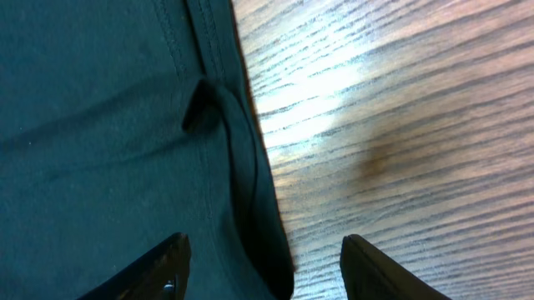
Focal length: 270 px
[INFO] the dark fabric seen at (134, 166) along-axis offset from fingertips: 7.3 centimeters
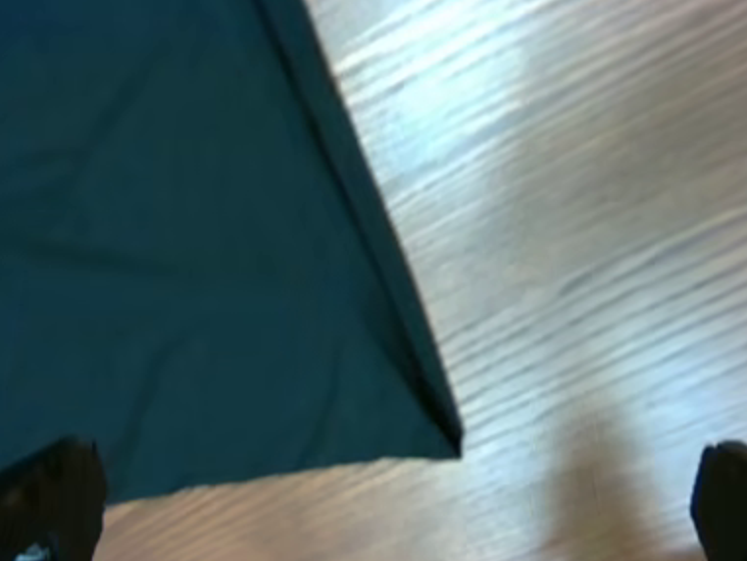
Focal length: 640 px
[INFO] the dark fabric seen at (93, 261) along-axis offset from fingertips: 28.9 centimeters
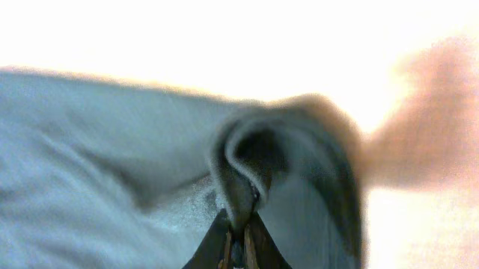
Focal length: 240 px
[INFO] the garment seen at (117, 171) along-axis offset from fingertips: 7.5 centimeters
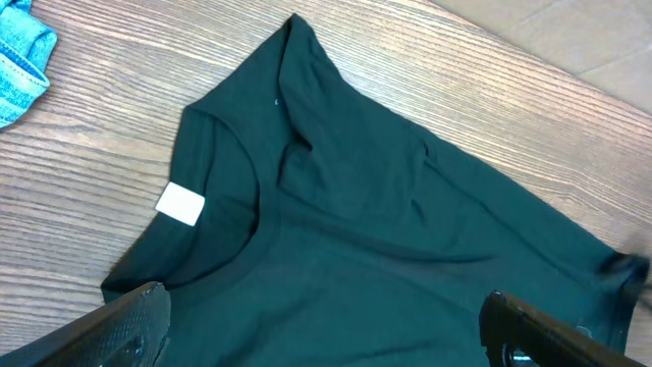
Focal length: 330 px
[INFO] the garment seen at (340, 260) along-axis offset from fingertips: 20.3 centimeters
